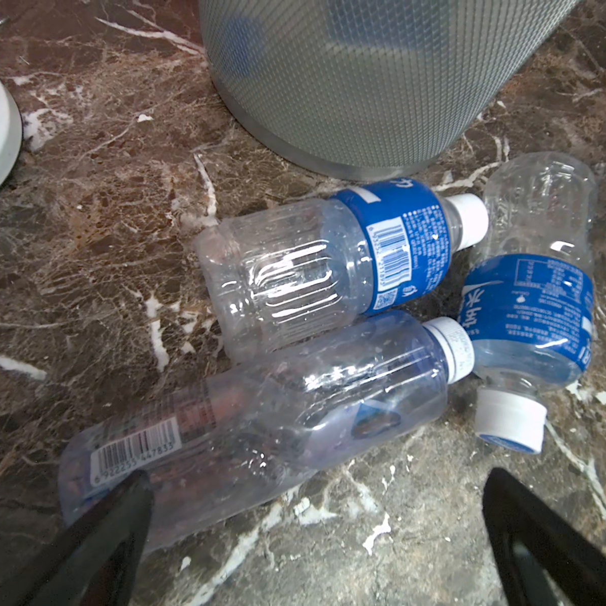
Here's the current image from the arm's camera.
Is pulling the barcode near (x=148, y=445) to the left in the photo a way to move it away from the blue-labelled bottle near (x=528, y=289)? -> Yes
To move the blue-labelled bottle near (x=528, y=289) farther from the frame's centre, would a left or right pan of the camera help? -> Left
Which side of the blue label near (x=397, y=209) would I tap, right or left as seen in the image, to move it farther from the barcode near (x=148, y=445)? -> Left
